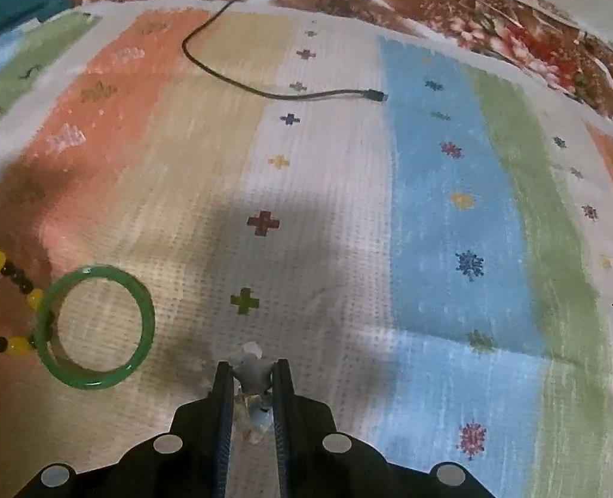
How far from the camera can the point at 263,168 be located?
259 mm

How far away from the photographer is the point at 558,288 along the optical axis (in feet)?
0.794

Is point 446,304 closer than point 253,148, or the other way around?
point 446,304

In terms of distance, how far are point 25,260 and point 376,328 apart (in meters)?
0.232

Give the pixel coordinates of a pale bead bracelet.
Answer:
(251, 375)

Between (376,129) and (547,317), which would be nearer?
(547,317)

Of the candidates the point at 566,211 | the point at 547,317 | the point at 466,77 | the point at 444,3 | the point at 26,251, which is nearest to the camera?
the point at 26,251

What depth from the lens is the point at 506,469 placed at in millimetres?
166

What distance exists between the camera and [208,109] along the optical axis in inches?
11.42

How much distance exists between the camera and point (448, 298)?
0.219m

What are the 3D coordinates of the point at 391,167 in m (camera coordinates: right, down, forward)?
(0.067, -0.063, 0.277)

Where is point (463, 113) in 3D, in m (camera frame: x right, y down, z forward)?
(0.168, -0.144, 0.344)

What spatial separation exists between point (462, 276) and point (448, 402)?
85 mm

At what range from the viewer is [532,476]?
6.48 inches

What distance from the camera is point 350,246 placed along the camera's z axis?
231mm

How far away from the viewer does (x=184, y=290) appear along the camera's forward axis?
202mm

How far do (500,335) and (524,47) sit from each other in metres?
0.569

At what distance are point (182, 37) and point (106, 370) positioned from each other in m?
0.367
